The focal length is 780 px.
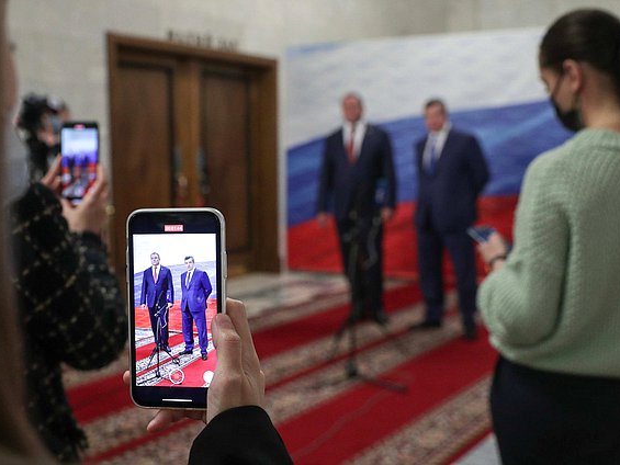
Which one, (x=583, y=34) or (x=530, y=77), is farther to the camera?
(x=530, y=77)

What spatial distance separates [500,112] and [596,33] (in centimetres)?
606

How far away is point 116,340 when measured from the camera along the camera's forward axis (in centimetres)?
131

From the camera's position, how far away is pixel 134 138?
636cm

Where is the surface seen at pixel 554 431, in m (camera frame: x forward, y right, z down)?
(1.41, 0.44, 0.36)

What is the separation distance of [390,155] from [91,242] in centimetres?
455

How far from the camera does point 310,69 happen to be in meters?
7.95

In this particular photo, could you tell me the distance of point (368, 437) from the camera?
3.45 metres

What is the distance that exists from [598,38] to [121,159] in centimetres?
521

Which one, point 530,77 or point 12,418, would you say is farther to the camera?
point 530,77

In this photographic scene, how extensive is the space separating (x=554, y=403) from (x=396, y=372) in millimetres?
3082

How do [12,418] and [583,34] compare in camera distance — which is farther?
[583,34]

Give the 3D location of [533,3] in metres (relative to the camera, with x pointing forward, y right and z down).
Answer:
(9.95, 2.84, -2.90)

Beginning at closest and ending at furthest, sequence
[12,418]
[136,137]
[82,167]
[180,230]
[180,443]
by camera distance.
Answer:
[12,418] < [180,230] < [82,167] < [180,443] < [136,137]

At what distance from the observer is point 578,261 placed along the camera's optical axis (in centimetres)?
130

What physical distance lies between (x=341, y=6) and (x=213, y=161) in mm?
2629

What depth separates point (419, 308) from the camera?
628 cm

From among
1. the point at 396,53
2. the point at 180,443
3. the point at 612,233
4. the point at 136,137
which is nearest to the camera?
the point at 612,233

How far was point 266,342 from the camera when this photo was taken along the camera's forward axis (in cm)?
503

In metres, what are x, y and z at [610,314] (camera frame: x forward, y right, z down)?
(1.35, 0.52, 0.14)

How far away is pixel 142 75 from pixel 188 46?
0.50 metres

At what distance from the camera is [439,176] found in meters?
5.37

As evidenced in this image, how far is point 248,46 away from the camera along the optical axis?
24.9ft
